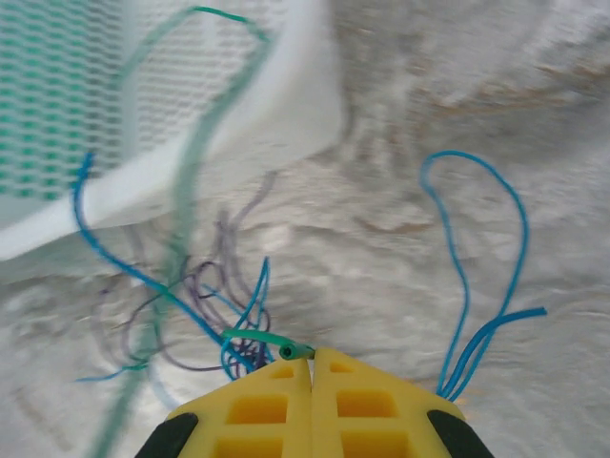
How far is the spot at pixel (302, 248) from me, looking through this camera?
216 mm.
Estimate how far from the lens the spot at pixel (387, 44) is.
206 mm.
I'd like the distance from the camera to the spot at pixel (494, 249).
163 mm.
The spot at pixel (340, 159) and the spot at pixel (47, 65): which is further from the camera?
The spot at pixel (47, 65).
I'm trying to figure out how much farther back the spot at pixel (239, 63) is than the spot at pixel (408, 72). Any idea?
61 mm.
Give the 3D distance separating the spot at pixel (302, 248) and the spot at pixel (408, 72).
112 mm.
